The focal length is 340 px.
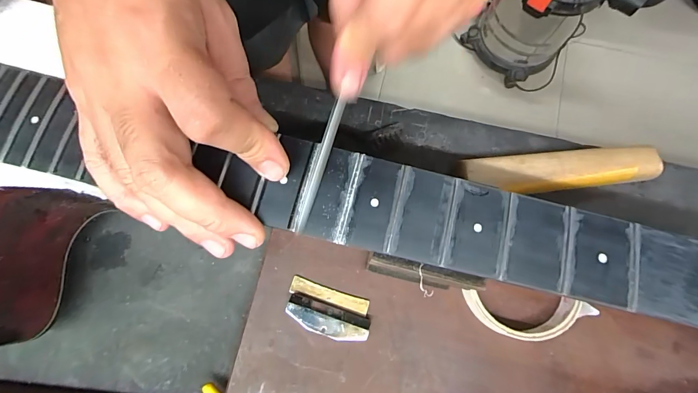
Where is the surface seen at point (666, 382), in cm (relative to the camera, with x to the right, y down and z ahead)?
(23.2, 13.6, 25.0)

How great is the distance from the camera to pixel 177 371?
278mm

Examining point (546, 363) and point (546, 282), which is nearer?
point (546, 282)

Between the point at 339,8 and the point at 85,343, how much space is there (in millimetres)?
323

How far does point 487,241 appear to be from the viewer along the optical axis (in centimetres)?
17.2

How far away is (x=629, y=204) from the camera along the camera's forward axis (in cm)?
31.1

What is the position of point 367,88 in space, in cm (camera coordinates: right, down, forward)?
(6.4, -37.5, 118.9)

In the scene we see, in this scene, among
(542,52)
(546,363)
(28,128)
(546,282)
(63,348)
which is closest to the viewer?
(546,282)

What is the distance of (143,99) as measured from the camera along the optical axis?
143 millimetres

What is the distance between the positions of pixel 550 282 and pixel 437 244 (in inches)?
2.23

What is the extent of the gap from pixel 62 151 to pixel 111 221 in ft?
0.47

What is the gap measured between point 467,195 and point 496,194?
1.5cm

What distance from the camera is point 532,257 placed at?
17.0 cm

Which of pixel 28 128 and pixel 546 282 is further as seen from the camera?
pixel 28 128

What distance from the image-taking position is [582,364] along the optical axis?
0.25 metres

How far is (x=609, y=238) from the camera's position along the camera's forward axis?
17.2 cm

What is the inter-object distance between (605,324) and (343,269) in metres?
0.20

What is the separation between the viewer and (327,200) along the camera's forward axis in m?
0.18

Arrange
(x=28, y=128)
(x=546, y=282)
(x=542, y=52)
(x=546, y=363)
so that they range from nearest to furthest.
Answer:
(x=546, y=282)
(x=28, y=128)
(x=546, y=363)
(x=542, y=52)

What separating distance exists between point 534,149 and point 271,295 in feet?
0.89

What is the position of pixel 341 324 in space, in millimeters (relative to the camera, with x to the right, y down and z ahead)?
(-5, 93, 250)

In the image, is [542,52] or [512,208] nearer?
[512,208]

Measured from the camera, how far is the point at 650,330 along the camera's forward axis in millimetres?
258
